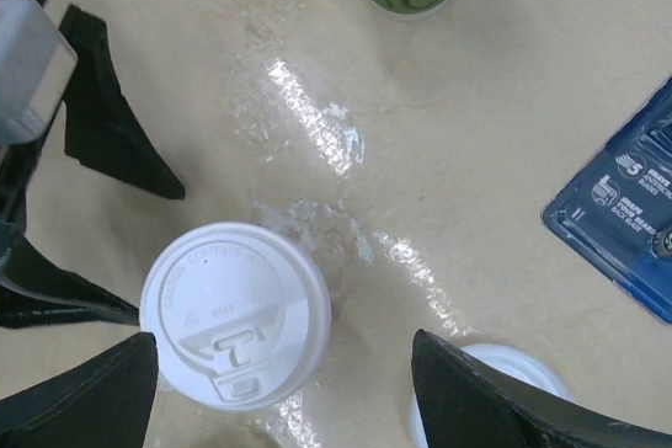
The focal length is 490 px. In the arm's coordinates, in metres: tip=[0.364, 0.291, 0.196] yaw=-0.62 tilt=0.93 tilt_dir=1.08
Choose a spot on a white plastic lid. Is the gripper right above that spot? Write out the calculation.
White plastic lid: at (235, 300)
Going straight down, the gripper lands at: (309, 331)
Offset right in the picture ≈ -0.033 m
Offset up in the picture ≈ 0.014 m
Picture right, in the arm's axes = (cos(yaw), sin(yaw)) = (cos(-0.62), sin(-0.62)) = (0.814, -0.581)
Picture up, in the arm's axes = (-sin(yaw), cos(yaw)) = (0.581, 0.814)
Move = offset right · picture right + offset up · picture up = -0.033 · (0.814, -0.581) + 0.014 · (0.581, 0.814) = (-0.019, 0.031) m
Goal = tip + move = (0.364, 0.291) + (-0.019, 0.031) = (0.345, 0.322) m
Distance to move = √((-0.019)² + 0.031²) = 0.036 m
Lined up (within 0.02 m)? 0.036 ≥ 0.02, so no
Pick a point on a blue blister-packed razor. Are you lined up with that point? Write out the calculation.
Blue blister-packed razor: at (611, 214)
Going straight down, the gripper lands at: (309, 331)
Offset right in the picture ≈ 0.172 m
Offset up in the picture ≈ 0.067 m
Picture right, in the arm's axes = (cos(yaw), sin(yaw)) = (cos(-0.62), sin(-0.62)) = (0.814, -0.581)
Picture up, in the arm's axes = (-sin(yaw), cos(yaw)) = (0.581, 0.814)
Move = offset right · picture right + offset up · picture up = 0.172 · (0.814, -0.581) + 0.067 · (0.581, 0.814) = (0.179, -0.045) m
Goal = tip + move = (0.364, 0.291) + (0.179, -0.045) = (0.543, 0.246) m
Distance to move = √(0.179² + (-0.045)²) = 0.185 m
Lined up (within 0.02 m)? 0.185 ≥ 0.02, so no
